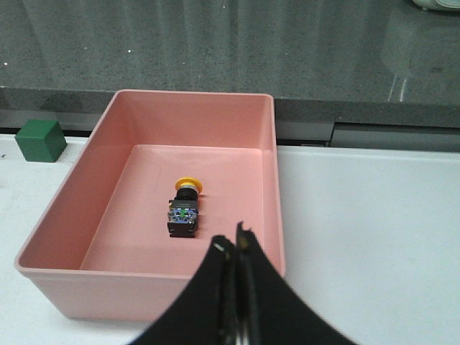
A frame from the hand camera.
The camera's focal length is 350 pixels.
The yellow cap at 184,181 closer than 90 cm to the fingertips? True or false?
True.

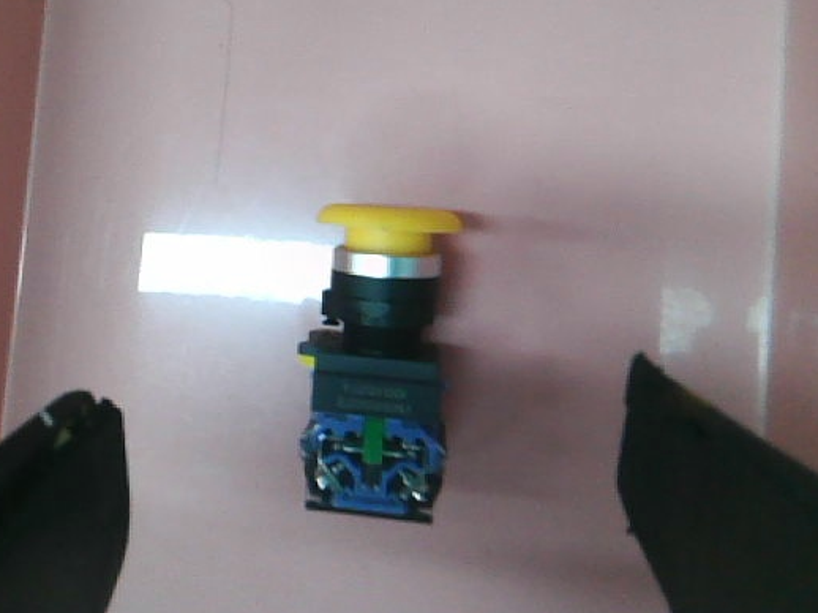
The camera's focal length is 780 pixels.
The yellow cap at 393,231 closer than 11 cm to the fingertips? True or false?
True.

